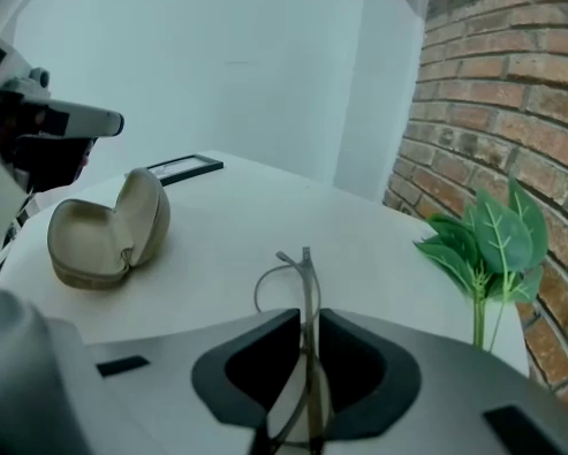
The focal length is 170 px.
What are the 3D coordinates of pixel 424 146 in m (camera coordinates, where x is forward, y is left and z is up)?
(0.342, -0.363, 0.215)

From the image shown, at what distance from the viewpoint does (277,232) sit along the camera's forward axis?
206 millimetres

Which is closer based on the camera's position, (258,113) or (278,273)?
(278,273)

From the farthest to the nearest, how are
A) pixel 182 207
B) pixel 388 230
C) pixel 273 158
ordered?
1. pixel 273 158
2. pixel 182 207
3. pixel 388 230

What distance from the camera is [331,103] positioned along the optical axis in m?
0.53

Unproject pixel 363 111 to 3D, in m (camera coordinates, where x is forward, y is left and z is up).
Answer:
(0.425, -0.229, 0.351)

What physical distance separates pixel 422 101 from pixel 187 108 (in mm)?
795

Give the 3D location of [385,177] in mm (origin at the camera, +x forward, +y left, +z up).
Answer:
(529, -350, 174)

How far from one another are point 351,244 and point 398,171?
1.468 ft

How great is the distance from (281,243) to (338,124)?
492 mm

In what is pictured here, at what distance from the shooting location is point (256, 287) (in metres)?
0.14

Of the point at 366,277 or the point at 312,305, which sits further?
the point at 366,277

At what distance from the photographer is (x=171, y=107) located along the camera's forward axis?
552mm

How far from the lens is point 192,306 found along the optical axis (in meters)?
0.13

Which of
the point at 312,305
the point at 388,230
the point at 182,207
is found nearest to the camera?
the point at 312,305

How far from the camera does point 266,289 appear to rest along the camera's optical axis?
5.57 inches

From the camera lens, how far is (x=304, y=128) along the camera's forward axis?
59.1 cm

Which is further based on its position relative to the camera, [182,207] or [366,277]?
[182,207]

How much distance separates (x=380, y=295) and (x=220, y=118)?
0.72 metres

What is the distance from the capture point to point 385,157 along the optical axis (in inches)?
19.35

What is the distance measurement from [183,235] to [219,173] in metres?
0.21

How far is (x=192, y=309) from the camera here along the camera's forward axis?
0.12 meters

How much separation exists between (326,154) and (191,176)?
1.530ft
